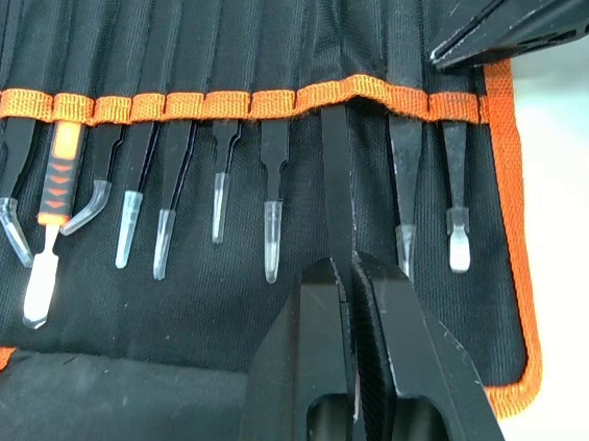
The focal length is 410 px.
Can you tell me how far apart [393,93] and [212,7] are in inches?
3.15

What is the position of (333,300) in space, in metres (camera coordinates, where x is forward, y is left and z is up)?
(0.073, -0.007, -0.014)

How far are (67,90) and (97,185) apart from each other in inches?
1.58

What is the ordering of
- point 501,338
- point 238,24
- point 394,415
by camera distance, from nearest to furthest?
1. point 394,415
2. point 501,338
3. point 238,24

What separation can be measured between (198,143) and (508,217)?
0.357 feet

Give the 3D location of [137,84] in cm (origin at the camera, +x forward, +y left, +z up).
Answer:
(15.9, 6.0, 5.2)

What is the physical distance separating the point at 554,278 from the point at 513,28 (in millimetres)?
78

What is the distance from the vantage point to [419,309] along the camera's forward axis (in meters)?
0.071

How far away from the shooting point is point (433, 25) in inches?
5.87

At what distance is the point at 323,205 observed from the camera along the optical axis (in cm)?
13.4

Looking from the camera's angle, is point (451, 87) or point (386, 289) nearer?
point (386, 289)

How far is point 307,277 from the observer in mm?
80

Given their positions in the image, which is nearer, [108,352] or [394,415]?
[394,415]

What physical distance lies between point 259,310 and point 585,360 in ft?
0.329

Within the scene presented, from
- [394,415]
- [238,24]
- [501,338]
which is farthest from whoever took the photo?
[238,24]

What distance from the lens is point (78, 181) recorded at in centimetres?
15.4

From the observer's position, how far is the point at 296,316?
0.071 metres

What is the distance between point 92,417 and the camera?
125 mm

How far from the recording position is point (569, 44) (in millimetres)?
142

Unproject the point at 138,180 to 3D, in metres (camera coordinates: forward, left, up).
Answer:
(0.147, 0.055, 0.014)

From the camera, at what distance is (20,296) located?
14.2 centimetres

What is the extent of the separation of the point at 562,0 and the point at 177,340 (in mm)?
155
